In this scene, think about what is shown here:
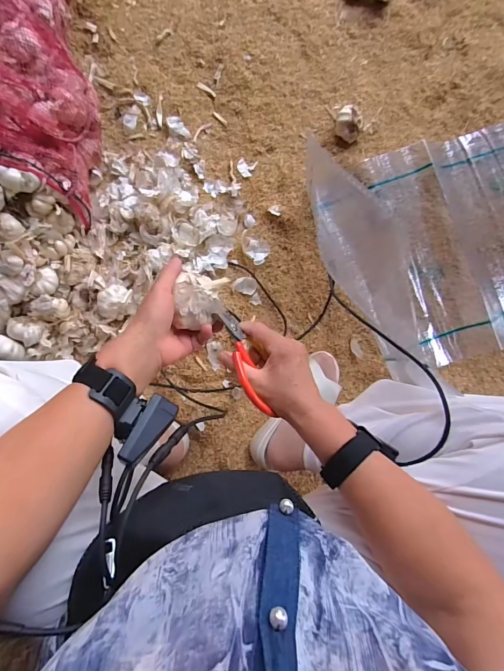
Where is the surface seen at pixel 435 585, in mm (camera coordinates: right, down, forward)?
(154, 211, 318)

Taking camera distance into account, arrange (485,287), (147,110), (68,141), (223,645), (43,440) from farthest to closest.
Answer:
(485,287) > (147,110) > (68,141) > (43,440) > (223,645)

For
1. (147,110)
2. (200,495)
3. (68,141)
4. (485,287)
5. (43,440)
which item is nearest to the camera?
(43,440)

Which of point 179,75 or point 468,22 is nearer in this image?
point 179,75

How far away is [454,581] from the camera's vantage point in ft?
1.017

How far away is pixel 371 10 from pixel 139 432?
0.961 m

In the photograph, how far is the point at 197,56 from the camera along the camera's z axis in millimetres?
705

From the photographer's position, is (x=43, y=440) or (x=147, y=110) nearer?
(x=43, y=440)

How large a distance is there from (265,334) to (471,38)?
2.859ft

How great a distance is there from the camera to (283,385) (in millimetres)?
412

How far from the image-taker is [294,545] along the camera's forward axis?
9.62 inches

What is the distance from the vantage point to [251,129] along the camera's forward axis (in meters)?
0.716

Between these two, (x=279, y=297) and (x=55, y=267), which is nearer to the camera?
(x=55, y=267)

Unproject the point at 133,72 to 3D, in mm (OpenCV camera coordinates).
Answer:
(-240, -532, 681)

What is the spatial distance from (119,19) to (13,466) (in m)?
0.850

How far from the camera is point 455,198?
78.2 centimetres

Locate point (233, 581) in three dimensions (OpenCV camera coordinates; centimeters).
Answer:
(-1.2, 14.3, 21.2)

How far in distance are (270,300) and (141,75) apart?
0.525 m

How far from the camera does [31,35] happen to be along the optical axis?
1.696 feet

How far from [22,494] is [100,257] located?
1.558ft

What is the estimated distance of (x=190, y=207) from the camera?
0.665 meters

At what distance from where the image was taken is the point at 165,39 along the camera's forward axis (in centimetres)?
69.4

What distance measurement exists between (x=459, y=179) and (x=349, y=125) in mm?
273
